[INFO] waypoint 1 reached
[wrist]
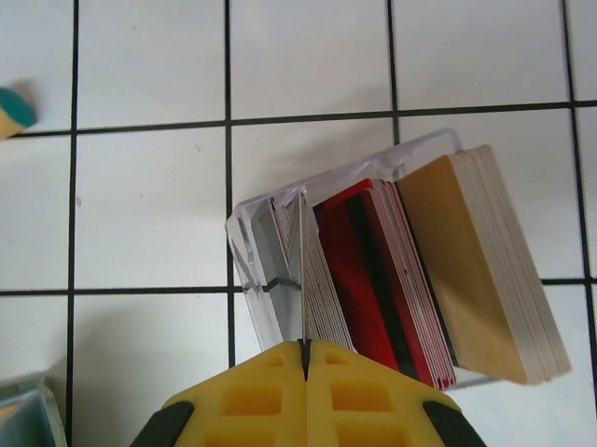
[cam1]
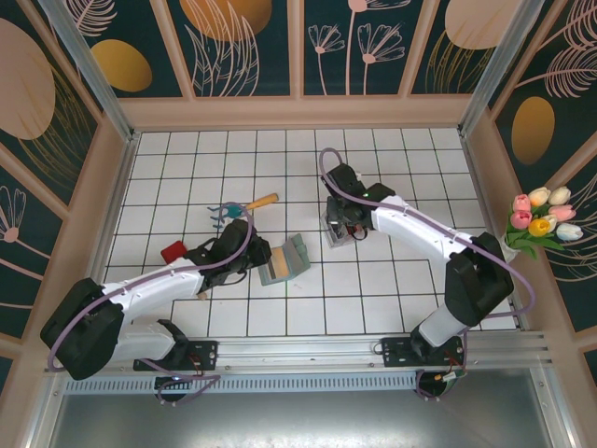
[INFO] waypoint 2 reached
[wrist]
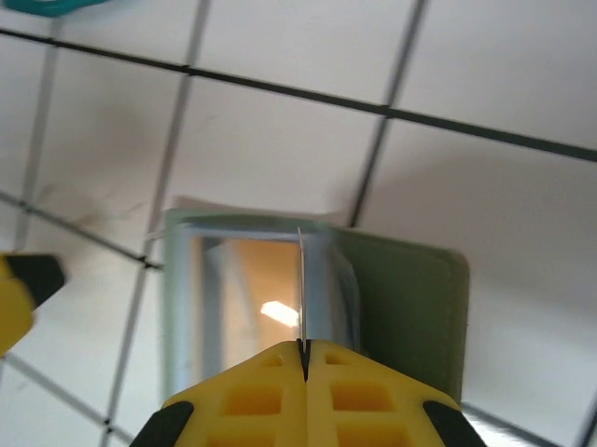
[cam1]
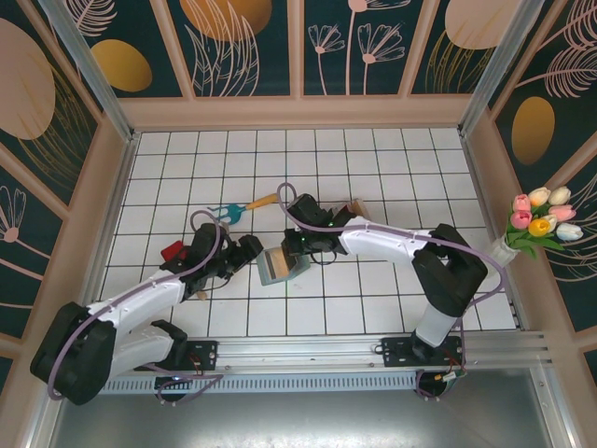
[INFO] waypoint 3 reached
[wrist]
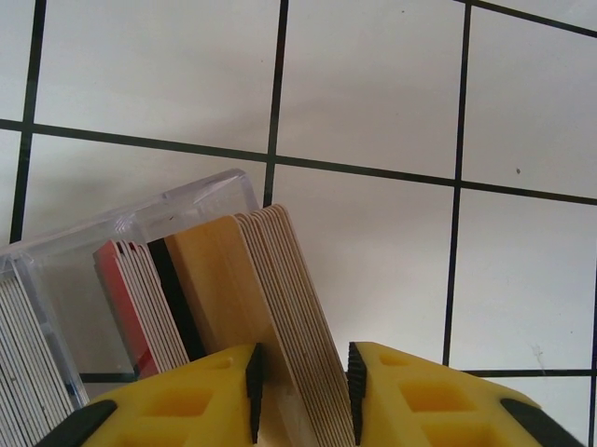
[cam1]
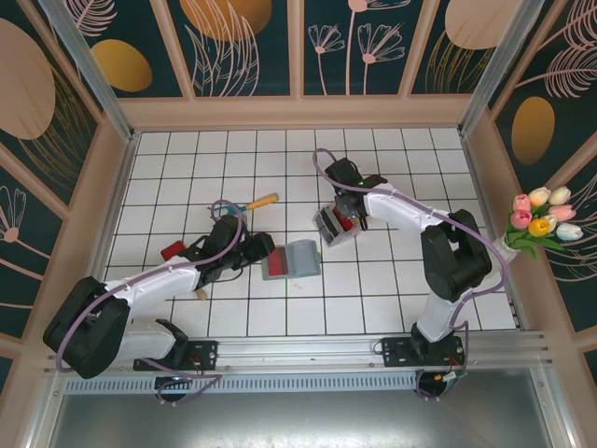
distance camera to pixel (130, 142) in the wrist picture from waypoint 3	15.6 centimeters.
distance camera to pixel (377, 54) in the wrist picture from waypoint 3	18.3 centimeters.
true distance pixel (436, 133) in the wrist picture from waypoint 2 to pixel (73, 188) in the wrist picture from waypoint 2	19.7 centimeters.
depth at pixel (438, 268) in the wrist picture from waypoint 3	19.0 centimeters.
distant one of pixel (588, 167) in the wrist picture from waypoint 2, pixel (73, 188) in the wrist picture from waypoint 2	Pixel (73, 188) in the wrist picture from waypoint 2.
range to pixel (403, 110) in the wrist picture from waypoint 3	18.6 centimeters.
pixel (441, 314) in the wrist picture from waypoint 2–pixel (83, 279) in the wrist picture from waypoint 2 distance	19.3 centimeters.
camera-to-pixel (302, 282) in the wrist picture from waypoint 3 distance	9.4 centimeters.
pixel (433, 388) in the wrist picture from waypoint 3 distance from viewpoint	7.1 centimeters.
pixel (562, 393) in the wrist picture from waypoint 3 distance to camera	20.8 centimeters.
